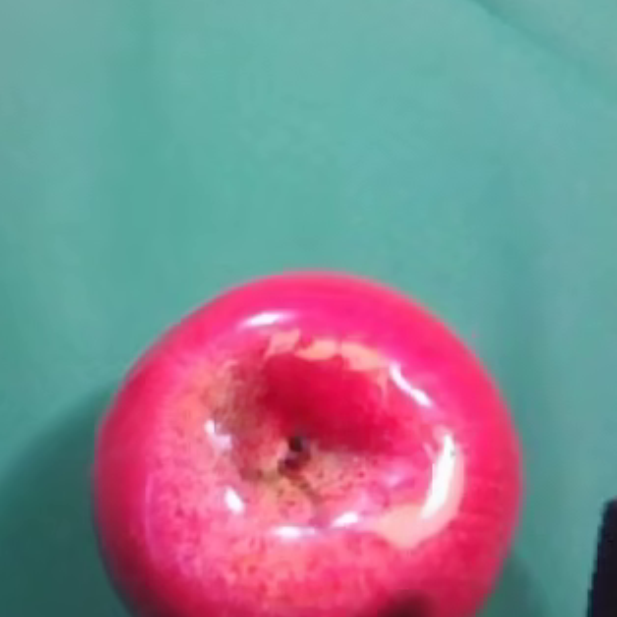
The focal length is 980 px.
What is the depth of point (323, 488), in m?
0.17
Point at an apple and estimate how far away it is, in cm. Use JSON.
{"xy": [309, 454], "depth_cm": 16.9}
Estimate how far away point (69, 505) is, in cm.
23.0
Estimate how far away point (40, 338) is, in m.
0.24
